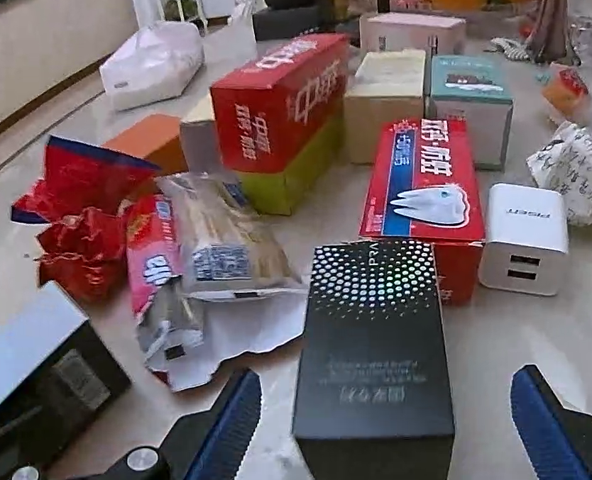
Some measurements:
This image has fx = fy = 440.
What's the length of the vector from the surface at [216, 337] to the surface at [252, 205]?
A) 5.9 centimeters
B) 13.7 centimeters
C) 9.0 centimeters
C)
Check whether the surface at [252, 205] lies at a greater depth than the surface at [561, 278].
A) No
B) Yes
B)
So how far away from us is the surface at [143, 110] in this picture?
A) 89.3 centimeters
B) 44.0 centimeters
B)
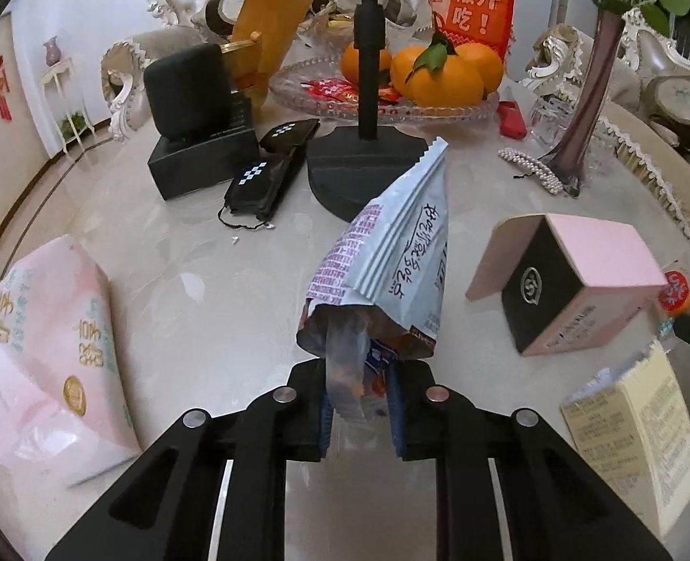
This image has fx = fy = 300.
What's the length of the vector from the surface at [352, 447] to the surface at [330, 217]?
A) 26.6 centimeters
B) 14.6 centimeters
B)
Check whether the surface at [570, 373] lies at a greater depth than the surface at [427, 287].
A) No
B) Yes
B)
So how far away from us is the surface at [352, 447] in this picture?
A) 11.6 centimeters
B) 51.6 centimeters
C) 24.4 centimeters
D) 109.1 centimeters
A)
